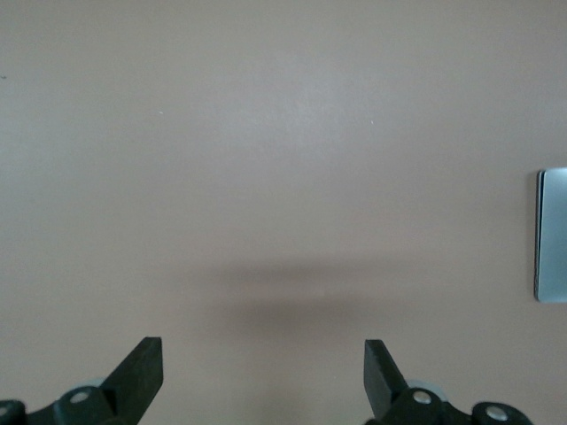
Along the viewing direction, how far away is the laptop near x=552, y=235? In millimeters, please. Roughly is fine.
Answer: 524
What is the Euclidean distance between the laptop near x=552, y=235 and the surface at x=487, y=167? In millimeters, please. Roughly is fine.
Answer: 145
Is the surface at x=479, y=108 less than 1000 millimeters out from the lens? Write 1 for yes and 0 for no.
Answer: 1
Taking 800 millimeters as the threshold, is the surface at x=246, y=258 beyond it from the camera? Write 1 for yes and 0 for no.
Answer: 0
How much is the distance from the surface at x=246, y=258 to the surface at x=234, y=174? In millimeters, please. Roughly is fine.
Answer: 134
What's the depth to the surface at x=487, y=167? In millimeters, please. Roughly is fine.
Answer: 522
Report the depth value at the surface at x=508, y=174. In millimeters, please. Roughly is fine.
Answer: 522
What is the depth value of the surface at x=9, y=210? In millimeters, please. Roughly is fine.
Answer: 561
